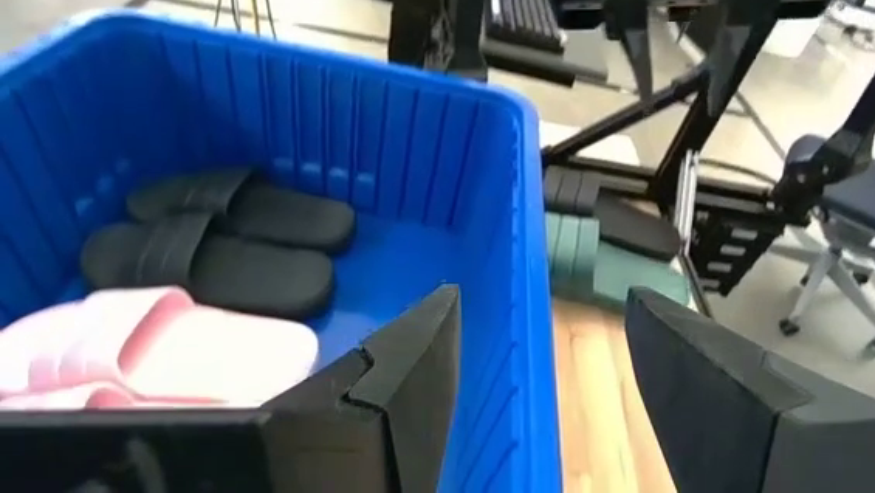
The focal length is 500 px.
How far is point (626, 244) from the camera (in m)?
0.665
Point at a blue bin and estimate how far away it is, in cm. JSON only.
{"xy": [146, 98], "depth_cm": 50.2}
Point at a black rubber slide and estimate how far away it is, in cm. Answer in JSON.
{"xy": [250, 276], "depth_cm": 48.7}
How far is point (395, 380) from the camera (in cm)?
6.4
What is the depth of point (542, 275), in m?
0.355
